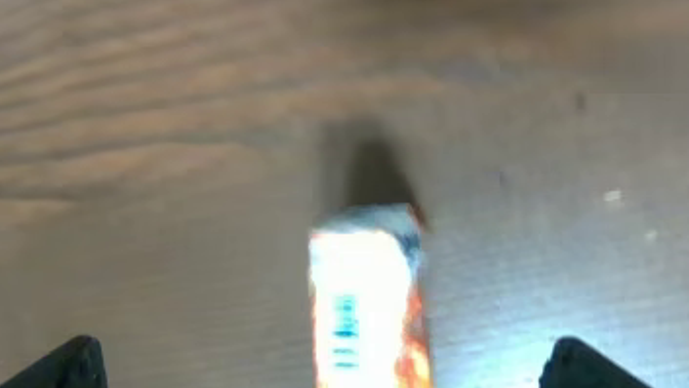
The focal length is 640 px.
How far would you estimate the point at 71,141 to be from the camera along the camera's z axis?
10.90 inches

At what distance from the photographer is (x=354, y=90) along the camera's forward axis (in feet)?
0.800

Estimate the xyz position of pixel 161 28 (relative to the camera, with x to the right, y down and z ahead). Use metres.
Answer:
(-0.078, -0.070, 0.262)

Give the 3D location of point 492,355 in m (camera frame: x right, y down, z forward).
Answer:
(0.054, 0.059, 0.241)

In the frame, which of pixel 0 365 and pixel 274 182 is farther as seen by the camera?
pixel 0 365

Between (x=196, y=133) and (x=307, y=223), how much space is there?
60 millimetres

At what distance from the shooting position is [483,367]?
0.242 metres

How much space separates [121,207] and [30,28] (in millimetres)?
94

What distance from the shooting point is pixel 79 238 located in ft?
0.919

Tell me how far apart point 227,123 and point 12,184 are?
0.369 ft

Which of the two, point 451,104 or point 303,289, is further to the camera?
point 303,289

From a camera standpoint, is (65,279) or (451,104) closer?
(451,104)

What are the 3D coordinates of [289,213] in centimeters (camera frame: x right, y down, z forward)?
(-2.2, 0.7, 25.5)

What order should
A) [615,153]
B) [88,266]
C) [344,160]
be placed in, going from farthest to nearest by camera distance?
1. [88,266]
2. [344,160]
3. [615,153]

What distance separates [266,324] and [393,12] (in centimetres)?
13.4

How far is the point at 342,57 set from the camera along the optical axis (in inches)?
9.60

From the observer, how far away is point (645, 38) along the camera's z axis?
0.218 metres

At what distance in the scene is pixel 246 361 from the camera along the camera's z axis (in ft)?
0.869

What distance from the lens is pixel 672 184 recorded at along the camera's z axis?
220mm

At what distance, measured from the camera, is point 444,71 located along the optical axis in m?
0.235

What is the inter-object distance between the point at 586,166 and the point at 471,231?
0.152 feet

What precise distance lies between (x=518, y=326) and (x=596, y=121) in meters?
0.079

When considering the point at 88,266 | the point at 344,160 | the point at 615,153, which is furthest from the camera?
the point at 88,266
